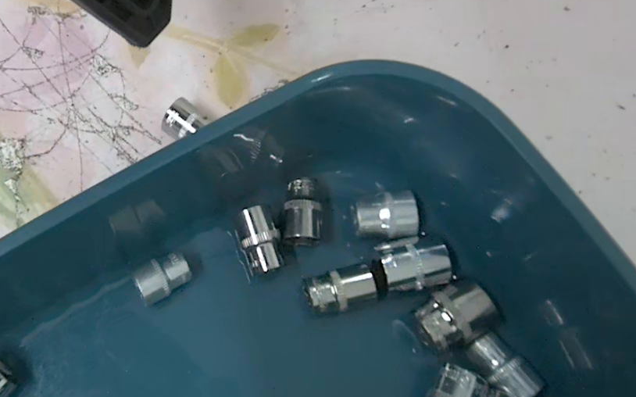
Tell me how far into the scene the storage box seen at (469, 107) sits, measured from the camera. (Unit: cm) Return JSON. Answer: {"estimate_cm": 19.7}
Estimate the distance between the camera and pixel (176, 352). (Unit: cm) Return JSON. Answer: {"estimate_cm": 21.4}
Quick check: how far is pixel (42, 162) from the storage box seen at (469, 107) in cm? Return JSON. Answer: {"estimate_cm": 18.1}
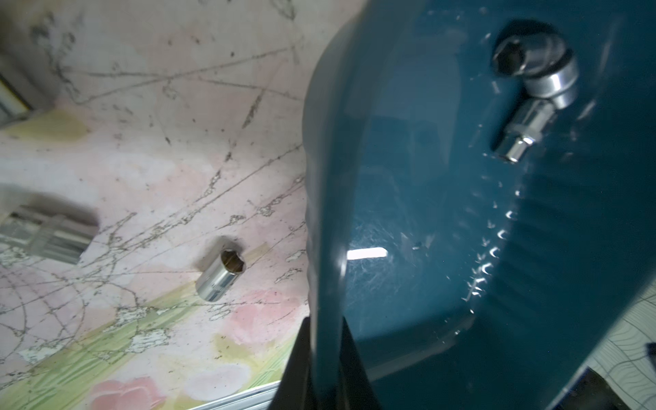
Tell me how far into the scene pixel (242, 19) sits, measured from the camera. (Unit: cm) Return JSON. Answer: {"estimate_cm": 8.5}
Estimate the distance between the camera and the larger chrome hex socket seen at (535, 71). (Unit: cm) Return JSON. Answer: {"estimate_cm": 9.9}
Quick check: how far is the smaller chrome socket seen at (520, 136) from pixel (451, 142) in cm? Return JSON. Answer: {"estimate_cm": 3.4}
